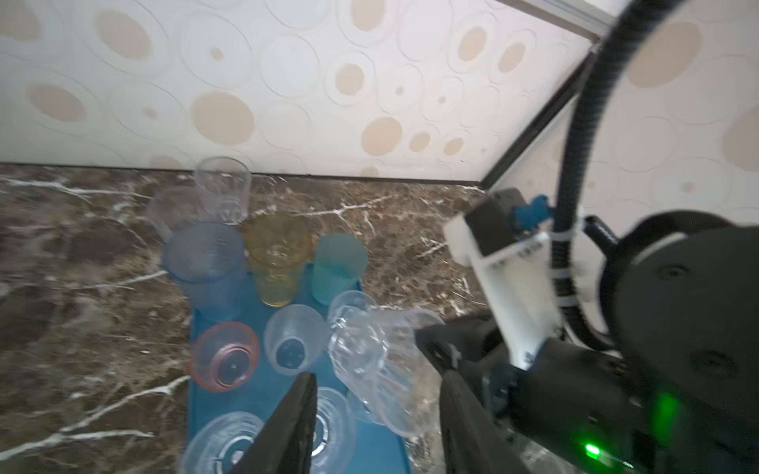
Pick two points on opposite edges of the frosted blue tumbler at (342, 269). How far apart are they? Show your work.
Actual size ≈ 7.6 cm
Edges: (313, 267), (363, 271)
Size in the image = √((363 - 313)² + (271 - 267)²) = 50 px
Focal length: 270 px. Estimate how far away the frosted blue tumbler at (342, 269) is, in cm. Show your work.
Distance = focal length × actual size / size in the image = 270 × 7.6 / 50 = 41.0 cm
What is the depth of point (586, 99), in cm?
9.9
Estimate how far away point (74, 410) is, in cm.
31.2
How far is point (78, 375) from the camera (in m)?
0.329
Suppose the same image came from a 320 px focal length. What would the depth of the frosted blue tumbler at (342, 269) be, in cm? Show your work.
Distance = focal length × actual size / size in the image = 320 × 7.6 / 50 = 48.6 cm
